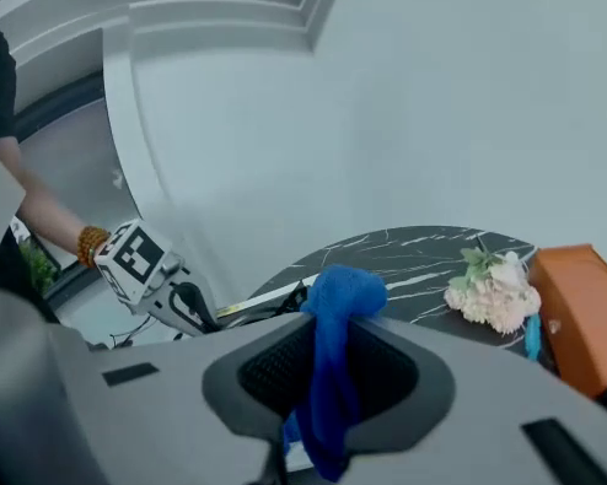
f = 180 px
[request] The cloth at 331,370 is how far from the camera? Use mm. A rough figure will do. Use a full sentence.
[reply] The distance from the camera to the cloth at 331,370 is 101mm.
[request] Is distance camera to point 399,312 smaller than 500mm?
[reply] yes
[request] The cloth at 331,370 to point 232,356, how far? Use mm. A rough figure will do. Use a full sentence.
[reply] The distance separating the cloth at 331,370 and point 232,356 is roughly 66mm.
[request] In terms of depth, which comes first from the camera: point 278,303 or point 423,264? Use a full sentence.
[reply] Comparing point 278,303 and point 423,264, the smaller distance from the camera belongs to point 278,303.
[request] Is point 391,335 more than 170mm from where the picture was taken?
[reply] no
